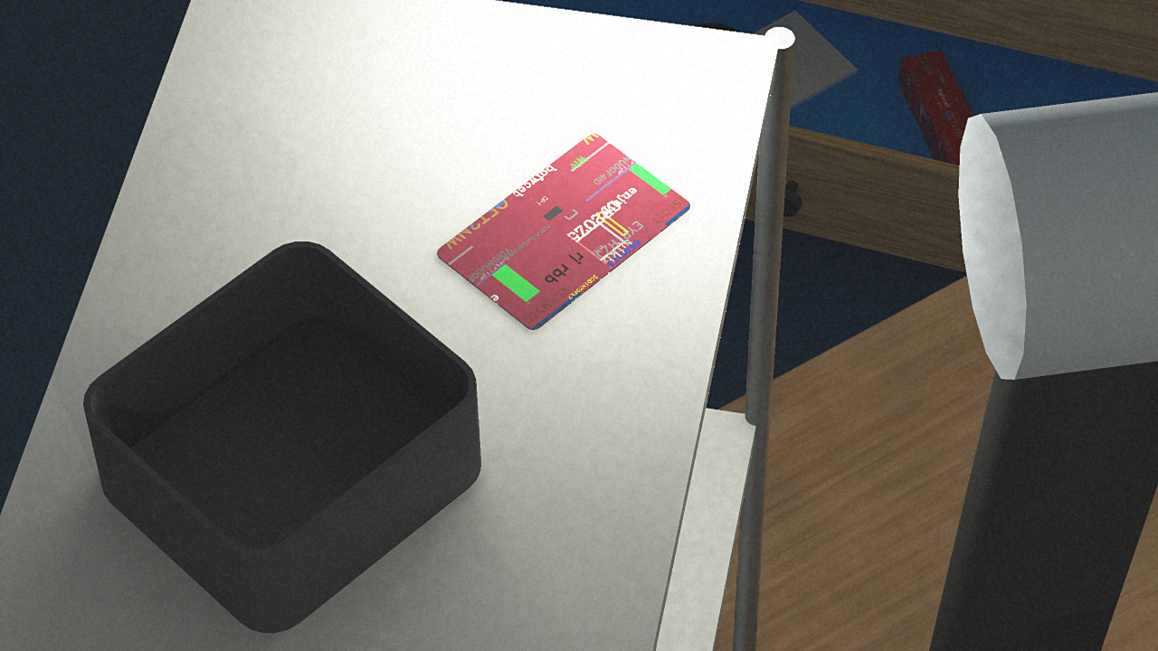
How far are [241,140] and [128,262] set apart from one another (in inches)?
2.85

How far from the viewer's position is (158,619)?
1.071 metres

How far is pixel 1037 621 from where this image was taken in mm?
1223

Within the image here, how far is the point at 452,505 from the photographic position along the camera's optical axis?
43.29 inches

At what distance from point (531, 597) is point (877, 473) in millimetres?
692

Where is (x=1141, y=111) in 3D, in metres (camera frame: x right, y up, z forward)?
(0.186, 0.071, 1.022)

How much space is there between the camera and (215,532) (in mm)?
1036

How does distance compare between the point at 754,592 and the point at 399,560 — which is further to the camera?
the point at 754,592

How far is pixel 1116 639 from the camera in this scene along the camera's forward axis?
1673 millimetres

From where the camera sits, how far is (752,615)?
156.4 centimetres

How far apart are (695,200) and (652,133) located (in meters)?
0.038

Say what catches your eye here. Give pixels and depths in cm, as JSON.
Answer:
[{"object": "card", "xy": [563, 231], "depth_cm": 117.6}]

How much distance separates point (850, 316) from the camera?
2.904 m

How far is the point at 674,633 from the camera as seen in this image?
4.482 ft

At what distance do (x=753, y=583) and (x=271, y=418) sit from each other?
474 mm

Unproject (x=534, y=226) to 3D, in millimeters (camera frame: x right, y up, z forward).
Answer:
(-17, 38, 1177)

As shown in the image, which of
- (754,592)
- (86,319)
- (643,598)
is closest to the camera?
(643,598)

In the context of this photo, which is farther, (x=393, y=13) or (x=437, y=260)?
(x=393, y=13)
